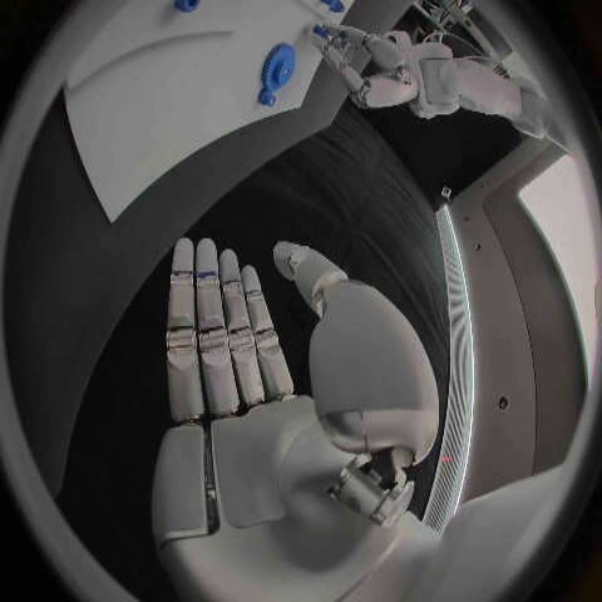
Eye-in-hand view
distance the surface at (x=375, y=202) to the surface at (x=415, y=272): 22.1 inches
depth to the surface at (x=375, y=202): 44.5 inches
range the surface at (x=309, y=191) to the surface at (x=391, y=228): 29.3 inches
the surface at (x=306, y=188)-the surface at (x=415, y=272) closer to camera: the surface at (x=306, y=188)
3D distance between the surface at (x=432, y=337) and the surface at (x=337, y=236): 40.8 inches
nearest pick (the surface at (x=432, y=337), the surface at (x=309, y=191)): the surface at (x=309, y=191)
